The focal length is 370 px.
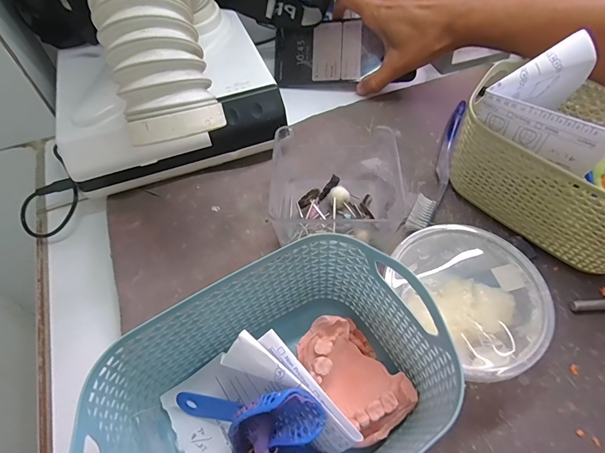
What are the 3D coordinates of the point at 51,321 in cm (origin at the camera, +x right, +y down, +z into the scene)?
(-19.5, 7.4, 28.4)

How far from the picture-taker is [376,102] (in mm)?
411

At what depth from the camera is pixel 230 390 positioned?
0.789 ft

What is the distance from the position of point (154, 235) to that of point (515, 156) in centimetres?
28.9

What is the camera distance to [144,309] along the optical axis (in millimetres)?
279

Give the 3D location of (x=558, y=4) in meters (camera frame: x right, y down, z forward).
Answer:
(0.191, -0.166, 0.273)

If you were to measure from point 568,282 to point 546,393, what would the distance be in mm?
91

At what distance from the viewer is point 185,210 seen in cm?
32.5

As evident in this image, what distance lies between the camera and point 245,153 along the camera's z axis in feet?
1.140

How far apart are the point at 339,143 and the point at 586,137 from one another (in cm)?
20.3

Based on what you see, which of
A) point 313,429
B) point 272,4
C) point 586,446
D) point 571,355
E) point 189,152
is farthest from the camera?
point 272,4

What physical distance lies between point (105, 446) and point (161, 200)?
207mm

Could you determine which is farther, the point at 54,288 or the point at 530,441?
the point at 54,288

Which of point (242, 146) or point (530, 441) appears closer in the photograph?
point (530, 441)

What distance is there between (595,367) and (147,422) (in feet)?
0.964

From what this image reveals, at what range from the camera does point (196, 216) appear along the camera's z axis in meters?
0.323

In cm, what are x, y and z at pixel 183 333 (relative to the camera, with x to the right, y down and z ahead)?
(-7.0, 6.2, 21.3)

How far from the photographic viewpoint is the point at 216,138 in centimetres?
32.5

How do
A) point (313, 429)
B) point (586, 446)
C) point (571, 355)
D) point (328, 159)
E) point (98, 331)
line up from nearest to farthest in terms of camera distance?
1. point (313, 429)
2. point (586, 446)
3. point (571, 355)
4. point (98, 331)
5. point (328, 159)

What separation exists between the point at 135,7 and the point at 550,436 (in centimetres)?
35.4

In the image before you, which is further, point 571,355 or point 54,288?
point 54,288

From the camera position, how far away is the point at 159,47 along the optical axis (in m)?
0.209

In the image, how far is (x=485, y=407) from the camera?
237mm
